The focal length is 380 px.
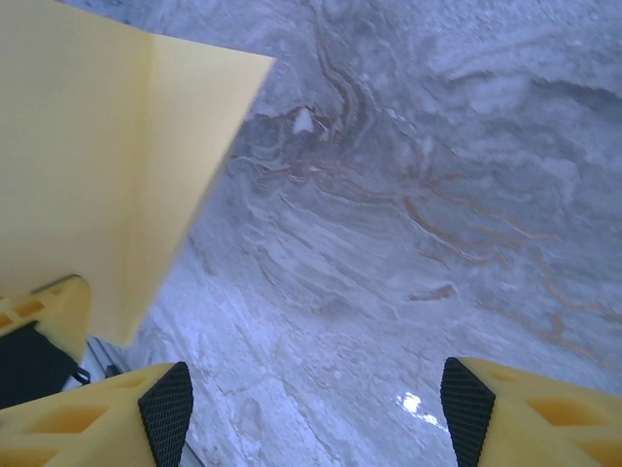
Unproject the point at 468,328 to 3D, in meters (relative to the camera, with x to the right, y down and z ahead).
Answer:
(0.068, 0.041, 0.164)

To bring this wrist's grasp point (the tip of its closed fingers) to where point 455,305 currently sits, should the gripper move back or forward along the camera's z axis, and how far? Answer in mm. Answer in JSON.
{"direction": "forward", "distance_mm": 76}

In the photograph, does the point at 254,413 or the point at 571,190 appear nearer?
the point at 571,190

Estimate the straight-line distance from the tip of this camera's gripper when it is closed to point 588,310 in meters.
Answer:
0.10

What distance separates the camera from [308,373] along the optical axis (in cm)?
23.9

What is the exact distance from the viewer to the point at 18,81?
5.89 inches

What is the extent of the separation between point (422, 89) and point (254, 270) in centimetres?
17.7

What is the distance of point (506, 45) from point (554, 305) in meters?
0.11

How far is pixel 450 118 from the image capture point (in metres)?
0.18

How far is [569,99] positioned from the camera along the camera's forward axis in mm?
141

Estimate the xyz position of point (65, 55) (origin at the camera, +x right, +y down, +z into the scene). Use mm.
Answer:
(-105, -76, 159)

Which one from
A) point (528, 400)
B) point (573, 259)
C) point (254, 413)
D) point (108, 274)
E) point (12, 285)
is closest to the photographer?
point (528, 400)

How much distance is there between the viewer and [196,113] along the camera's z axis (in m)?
0.18

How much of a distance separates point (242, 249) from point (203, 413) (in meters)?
0.16

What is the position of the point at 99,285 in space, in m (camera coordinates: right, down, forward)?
(-0.119, 0.029, 0.210)

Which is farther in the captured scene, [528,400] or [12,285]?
[12,285]

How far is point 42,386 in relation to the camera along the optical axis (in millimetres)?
171

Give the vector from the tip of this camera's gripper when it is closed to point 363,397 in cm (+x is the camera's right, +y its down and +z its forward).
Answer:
(2.7, 5.3, 11.1)

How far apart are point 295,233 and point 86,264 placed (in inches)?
4.93

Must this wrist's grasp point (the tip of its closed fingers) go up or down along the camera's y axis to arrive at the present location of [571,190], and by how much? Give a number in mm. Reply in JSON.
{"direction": "up", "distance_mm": 51}

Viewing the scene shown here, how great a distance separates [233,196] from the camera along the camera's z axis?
329mm

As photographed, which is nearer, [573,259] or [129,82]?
[573,259]

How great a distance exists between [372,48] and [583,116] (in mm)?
123

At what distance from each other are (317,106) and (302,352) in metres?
0.16

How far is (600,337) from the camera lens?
129 millimetres

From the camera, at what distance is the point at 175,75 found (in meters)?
0.18

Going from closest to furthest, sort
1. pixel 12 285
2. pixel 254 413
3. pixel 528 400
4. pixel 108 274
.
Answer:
pixel 528 400 < pixel 12 285 < pixel 108 274 < pixel 254 413
